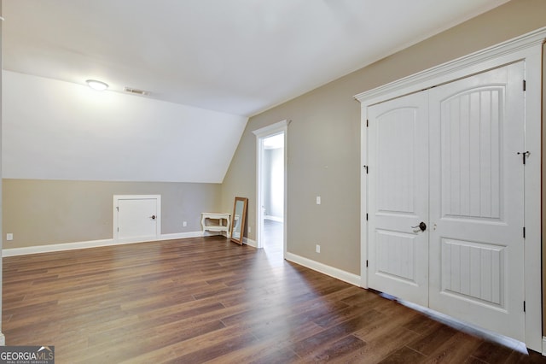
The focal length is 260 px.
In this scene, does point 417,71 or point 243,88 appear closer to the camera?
point 417,71

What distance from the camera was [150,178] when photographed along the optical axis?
5.89 m

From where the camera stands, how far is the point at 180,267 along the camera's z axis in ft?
13.4

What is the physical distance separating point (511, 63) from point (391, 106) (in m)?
1.05

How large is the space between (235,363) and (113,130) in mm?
4506

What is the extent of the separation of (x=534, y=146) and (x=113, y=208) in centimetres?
655

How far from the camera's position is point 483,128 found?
7.41 feet

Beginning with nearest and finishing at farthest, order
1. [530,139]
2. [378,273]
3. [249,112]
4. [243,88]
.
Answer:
[530,139]
[378,273]
[243,88]
[249,112]

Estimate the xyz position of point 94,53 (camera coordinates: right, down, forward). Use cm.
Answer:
(-210, -151, 302)

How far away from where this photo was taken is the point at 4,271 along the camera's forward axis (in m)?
3.77

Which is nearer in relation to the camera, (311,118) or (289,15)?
(289,15)

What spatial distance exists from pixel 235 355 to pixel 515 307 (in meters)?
2.27

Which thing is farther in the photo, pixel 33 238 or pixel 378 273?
pixel 33 238

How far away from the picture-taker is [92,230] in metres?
5.30

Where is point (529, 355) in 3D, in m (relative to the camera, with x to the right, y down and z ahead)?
(1.98, 1.33, 1.98)

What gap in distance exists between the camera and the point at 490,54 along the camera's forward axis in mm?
2209

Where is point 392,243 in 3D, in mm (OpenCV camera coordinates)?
(1371, 713, 2963)

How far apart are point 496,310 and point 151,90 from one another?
16.5 feet

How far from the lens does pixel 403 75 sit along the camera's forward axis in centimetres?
287

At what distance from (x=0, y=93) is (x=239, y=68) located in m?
2.31

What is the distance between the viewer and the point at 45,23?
2.47m

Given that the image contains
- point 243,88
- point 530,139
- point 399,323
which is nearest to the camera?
point 530,139

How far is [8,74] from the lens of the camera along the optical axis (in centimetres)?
353
